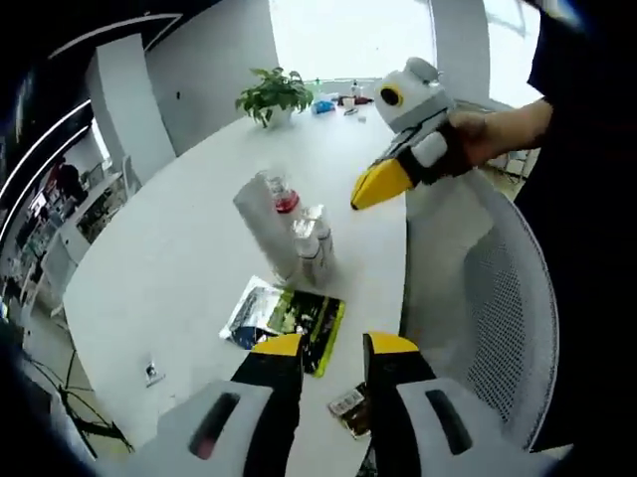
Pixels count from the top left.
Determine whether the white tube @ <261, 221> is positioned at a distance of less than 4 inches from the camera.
No.
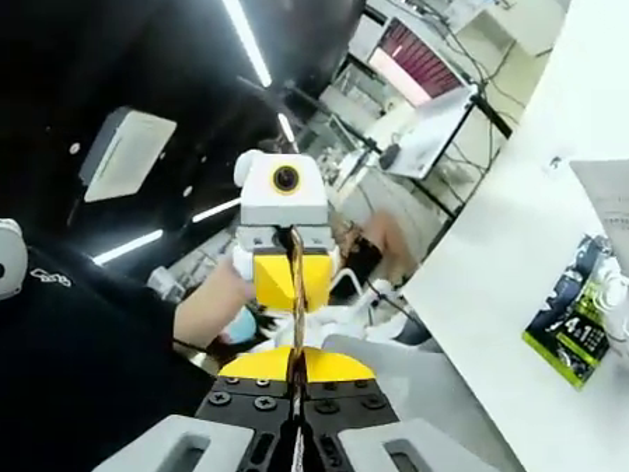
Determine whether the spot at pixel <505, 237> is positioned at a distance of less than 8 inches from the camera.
No.
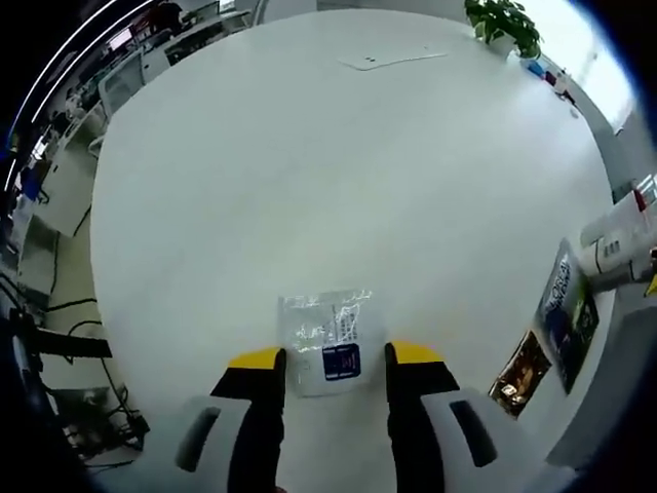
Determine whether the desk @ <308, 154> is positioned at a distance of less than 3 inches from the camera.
No.
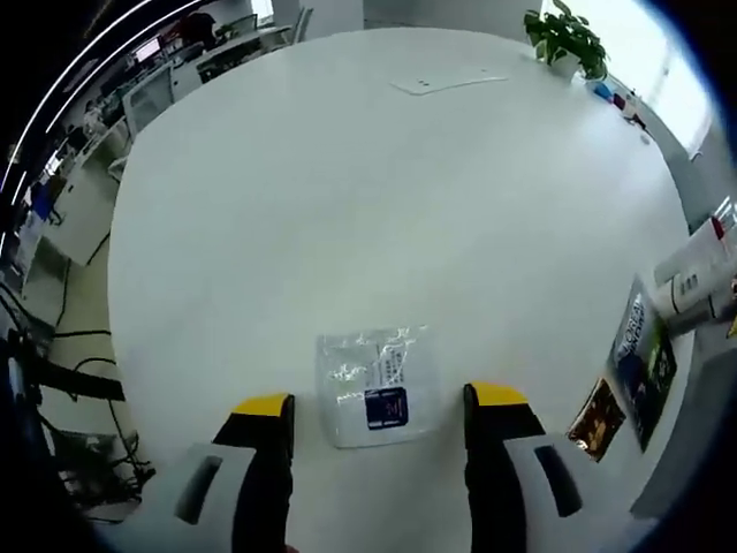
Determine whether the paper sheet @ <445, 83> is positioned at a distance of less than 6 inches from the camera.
No.
